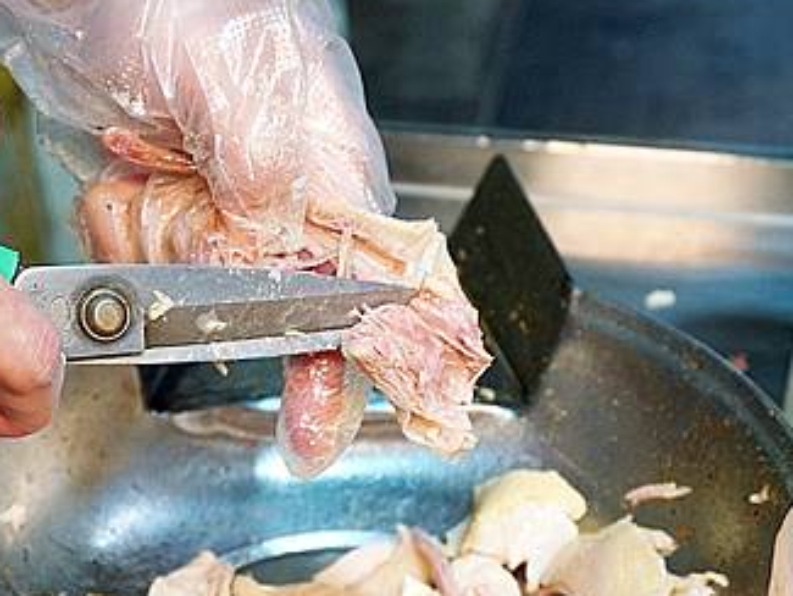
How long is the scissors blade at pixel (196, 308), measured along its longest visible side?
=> 94 mm
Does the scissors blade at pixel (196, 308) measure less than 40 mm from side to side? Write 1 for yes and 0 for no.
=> 1
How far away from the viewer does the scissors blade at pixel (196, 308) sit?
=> 617 mm
